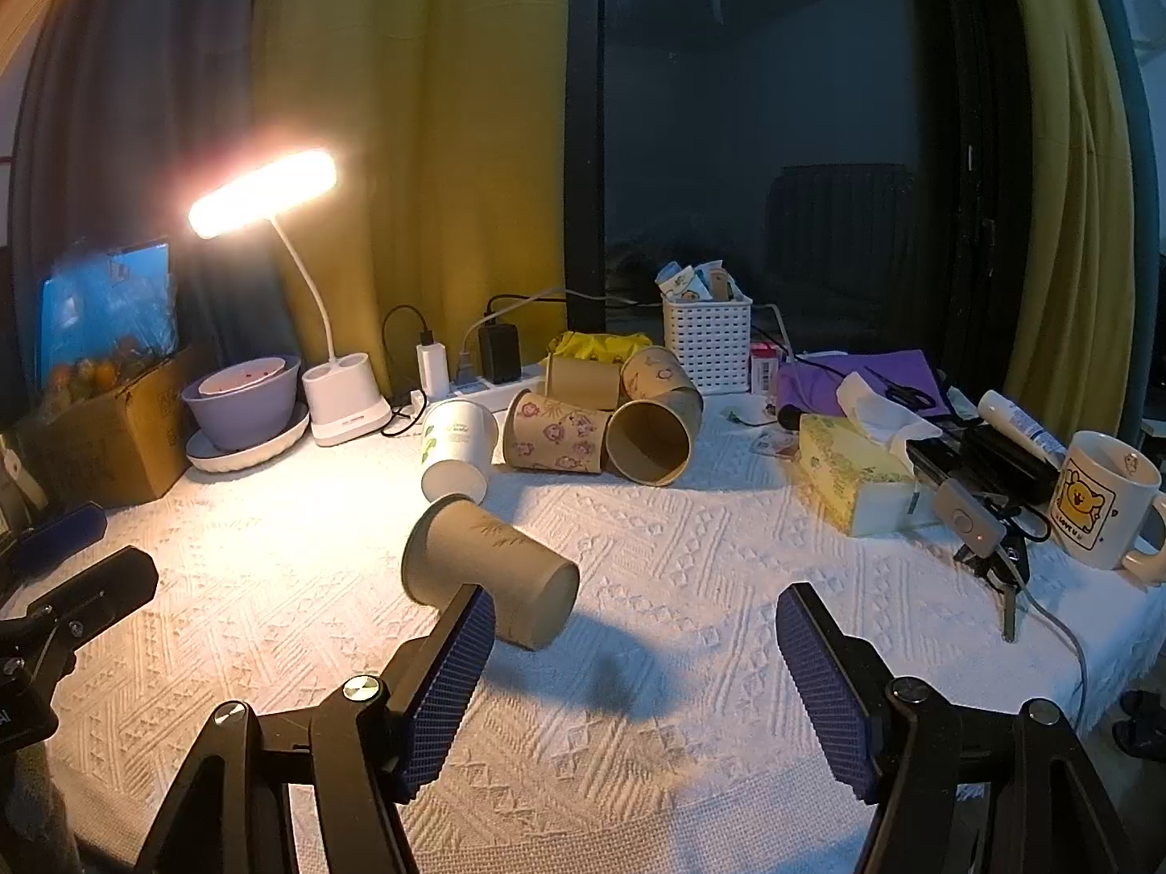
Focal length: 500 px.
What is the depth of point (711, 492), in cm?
39.8
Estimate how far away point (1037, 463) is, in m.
0.344
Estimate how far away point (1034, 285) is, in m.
0.697
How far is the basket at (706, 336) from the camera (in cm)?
60.3
